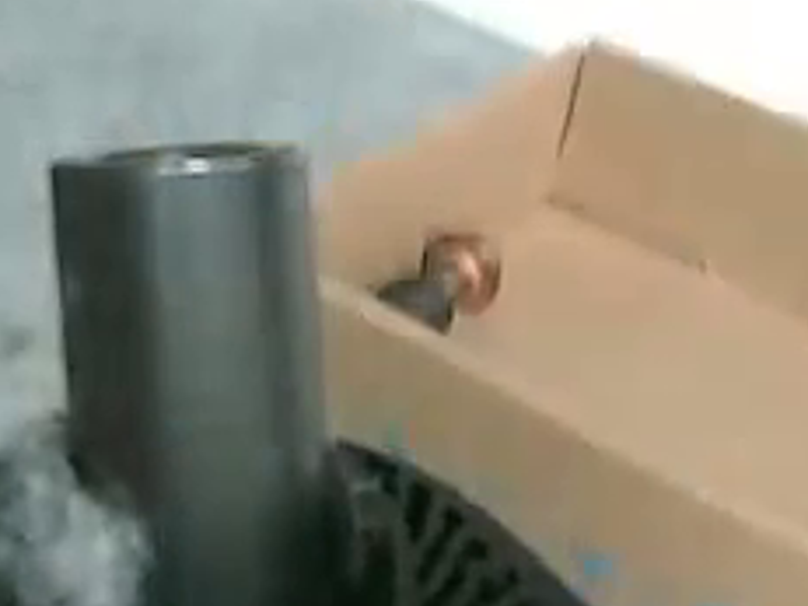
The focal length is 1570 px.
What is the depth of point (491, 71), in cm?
51.1
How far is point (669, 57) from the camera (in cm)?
50.4
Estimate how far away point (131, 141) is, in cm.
44.2
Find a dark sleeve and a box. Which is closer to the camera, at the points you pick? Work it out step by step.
Dark sleeve: pixel (187, 383), depth ~ 11.2 cm
Box: pixel (774, 418), depth ~ 36.5 cm
Comparison: 11.2 < 36.5
Answer: dark sleeve
